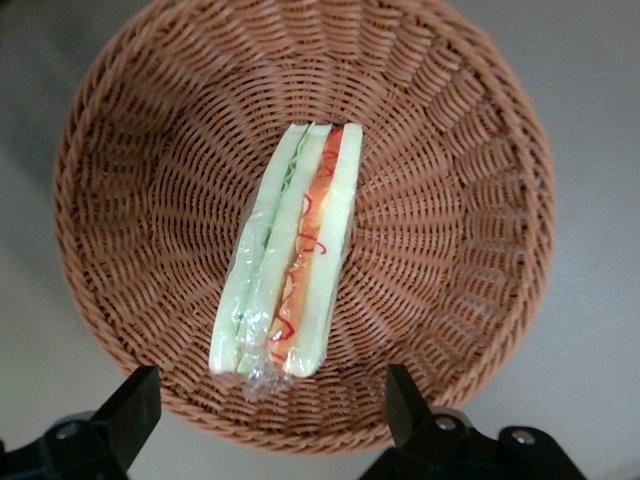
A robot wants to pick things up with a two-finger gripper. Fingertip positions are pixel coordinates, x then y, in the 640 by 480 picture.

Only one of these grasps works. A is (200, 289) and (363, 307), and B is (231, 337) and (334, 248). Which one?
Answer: A

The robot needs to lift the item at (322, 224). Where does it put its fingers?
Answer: [[204, 303], [353, 276]]

